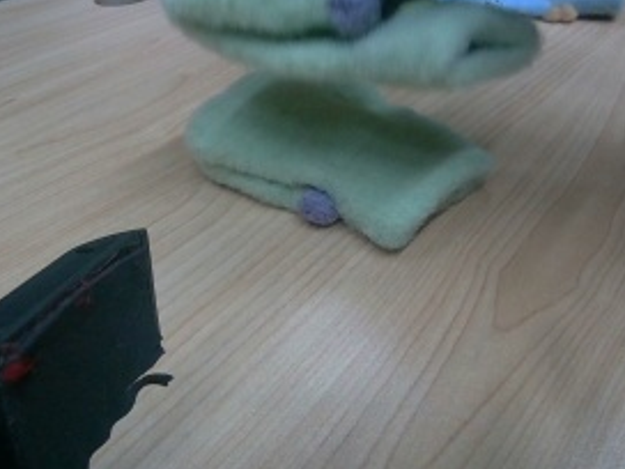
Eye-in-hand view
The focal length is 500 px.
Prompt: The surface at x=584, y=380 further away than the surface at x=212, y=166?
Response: nope

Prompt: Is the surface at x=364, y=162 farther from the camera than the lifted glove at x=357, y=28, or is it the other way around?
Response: surface at x=364, y=162

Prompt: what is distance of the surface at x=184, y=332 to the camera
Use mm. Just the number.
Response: 157

